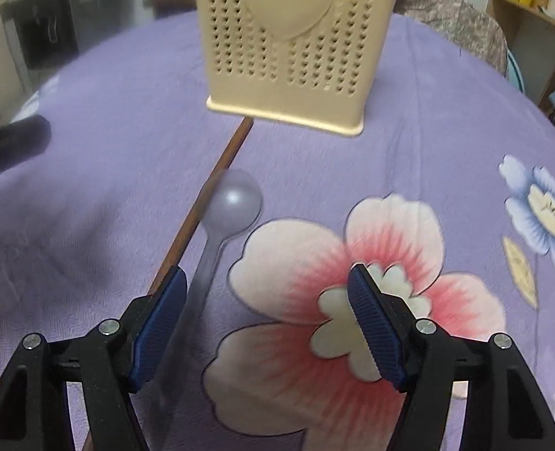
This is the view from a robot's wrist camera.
depth to the spot at (239, 160): 19.0 cm
Euclidean distance the spot at (242, 4) to the spot at (159, 188): 13.2 cm
depth at the spot at (374, 234): 16.1 cm
camera proximity the spot at (159, 188) vs the spot at (316, 429): The spot at (316, 429)
the spot at (151, 235) camera range: 15.1 cm
viewer distance to the spot at (343, 38): 15.1 cm
